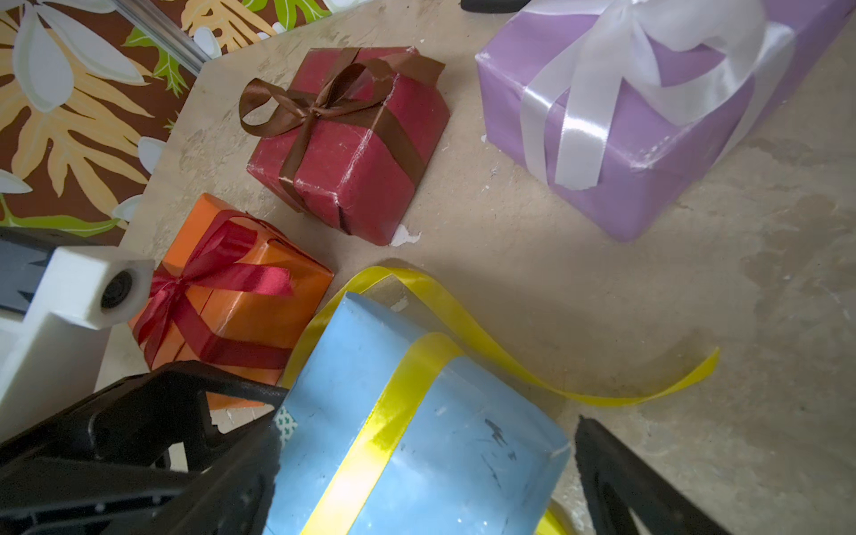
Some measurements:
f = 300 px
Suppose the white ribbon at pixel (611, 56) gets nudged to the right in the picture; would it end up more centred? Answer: no
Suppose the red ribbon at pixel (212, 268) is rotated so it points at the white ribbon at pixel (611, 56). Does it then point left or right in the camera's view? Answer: right
